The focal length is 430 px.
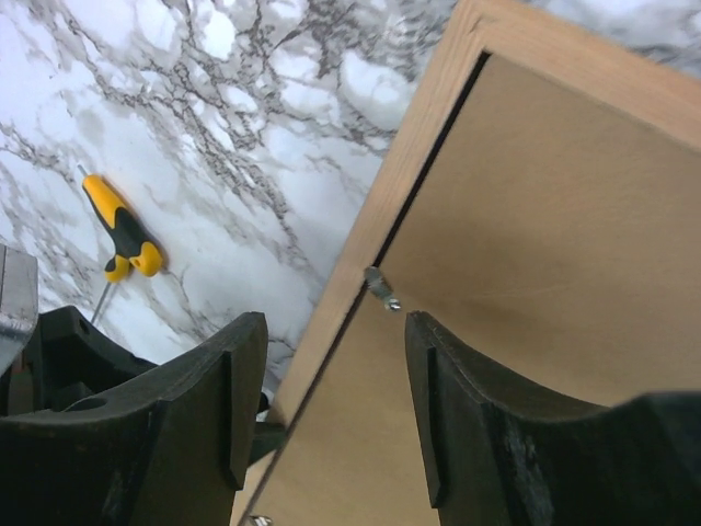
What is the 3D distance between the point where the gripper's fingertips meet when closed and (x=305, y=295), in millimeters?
83

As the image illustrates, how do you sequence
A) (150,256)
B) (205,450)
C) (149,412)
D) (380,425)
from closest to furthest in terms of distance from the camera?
(149,412) < (205,450) < (380,425) < (150,256)

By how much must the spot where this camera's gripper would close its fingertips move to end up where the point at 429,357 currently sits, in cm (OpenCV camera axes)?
(2.5, 0.4, -4.0)

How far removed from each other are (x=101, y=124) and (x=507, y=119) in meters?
0.253

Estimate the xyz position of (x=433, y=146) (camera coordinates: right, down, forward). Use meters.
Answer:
(0.029, -0.043, 0.155)

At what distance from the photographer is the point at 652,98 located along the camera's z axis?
0.121m

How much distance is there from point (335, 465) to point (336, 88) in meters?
0.192

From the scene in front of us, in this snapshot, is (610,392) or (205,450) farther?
(610,392)

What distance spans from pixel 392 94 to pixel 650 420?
6.48 inches

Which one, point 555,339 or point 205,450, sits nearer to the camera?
point 205,450

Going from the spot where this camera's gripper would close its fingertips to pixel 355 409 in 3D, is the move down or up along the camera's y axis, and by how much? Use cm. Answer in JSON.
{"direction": "down", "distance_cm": 5.2}

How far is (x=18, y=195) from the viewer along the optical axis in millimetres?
350

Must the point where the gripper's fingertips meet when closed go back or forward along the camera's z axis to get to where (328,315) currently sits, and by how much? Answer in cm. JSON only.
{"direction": "forward", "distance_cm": 5.1}

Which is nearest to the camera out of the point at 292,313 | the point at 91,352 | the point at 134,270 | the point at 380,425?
the point at 91,352

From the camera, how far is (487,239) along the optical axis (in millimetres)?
157

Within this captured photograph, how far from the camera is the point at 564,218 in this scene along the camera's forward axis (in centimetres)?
14.3

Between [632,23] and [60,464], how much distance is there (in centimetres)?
17.6

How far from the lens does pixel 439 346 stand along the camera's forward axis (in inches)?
4.18

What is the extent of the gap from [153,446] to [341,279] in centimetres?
12.9

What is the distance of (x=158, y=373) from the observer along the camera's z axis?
9.2 centimetres

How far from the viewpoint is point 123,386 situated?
0.085 meters

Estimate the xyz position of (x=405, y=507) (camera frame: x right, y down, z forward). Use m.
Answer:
(0.027, 0.126, 0.222)

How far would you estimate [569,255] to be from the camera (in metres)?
0.146

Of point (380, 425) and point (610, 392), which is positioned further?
point (380, 425)

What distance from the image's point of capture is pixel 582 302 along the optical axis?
148 millimetres

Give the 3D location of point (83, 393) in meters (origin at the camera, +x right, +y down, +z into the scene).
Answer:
(-0.108, 0.051, 0.170)

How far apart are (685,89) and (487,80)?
5.4 cm
